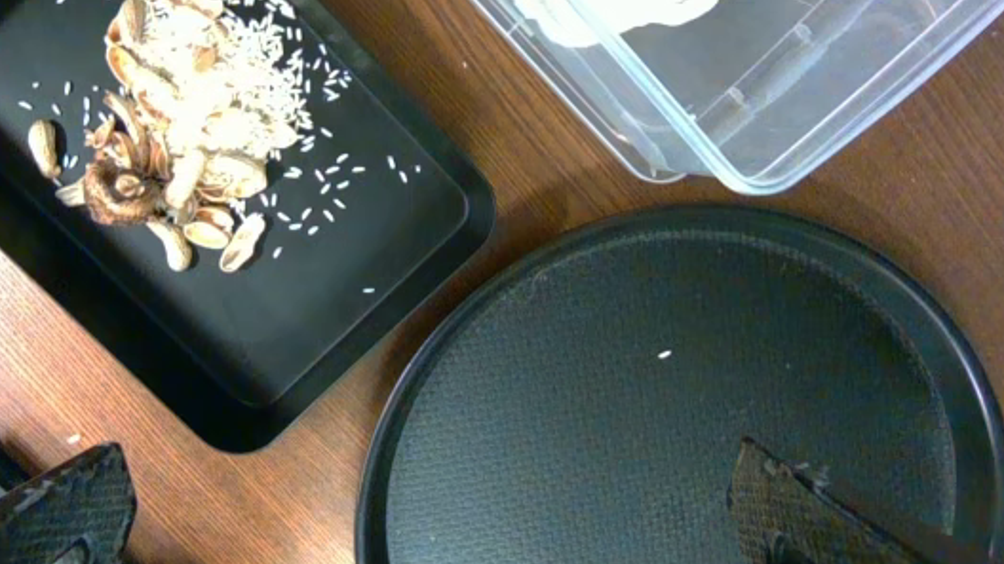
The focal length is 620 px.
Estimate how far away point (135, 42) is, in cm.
31.3
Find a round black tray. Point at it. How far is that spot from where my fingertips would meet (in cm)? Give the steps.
Where the fingertips would meet: pixel (431, 473), depth ≈ 9.5 cm
Round black tray: pixel (704, 327), depth ≈ 34.3 cm
Ahead = object depth - fingertip depth = 34.3 - 9.5 = 24.8 cm
Right of the fingertips ≈ 14.9 cm
Down from the fingertips ≈ 0.7 cm
Total distance = √(ahead² + right² + down²) = √(24.8² + 14.9² + 0.7²) = 28.9 cm
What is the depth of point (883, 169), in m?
0.340
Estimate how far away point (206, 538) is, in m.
0.350
